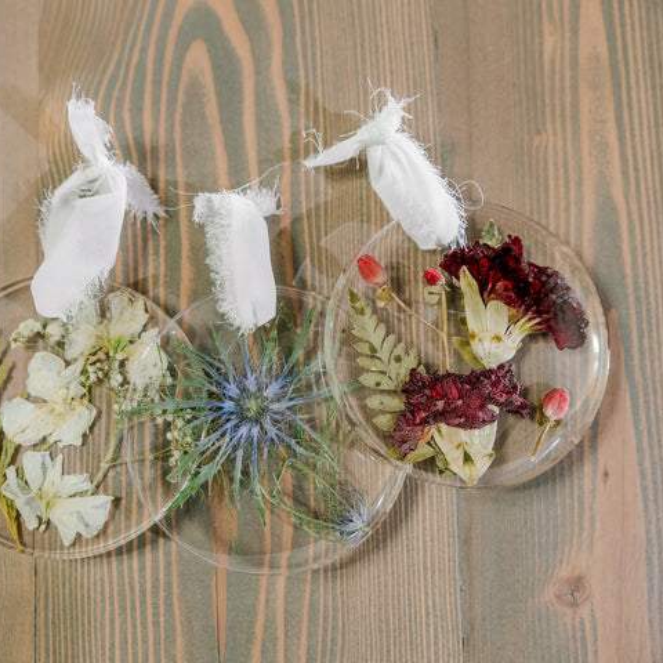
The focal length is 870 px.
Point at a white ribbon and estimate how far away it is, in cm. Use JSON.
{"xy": [86, 218], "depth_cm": 30.1}
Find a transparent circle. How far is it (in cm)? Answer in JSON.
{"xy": [444, 354], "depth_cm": 30.7}
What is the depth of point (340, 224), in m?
0.324
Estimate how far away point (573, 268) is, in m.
0.311
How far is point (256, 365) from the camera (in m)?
0.309
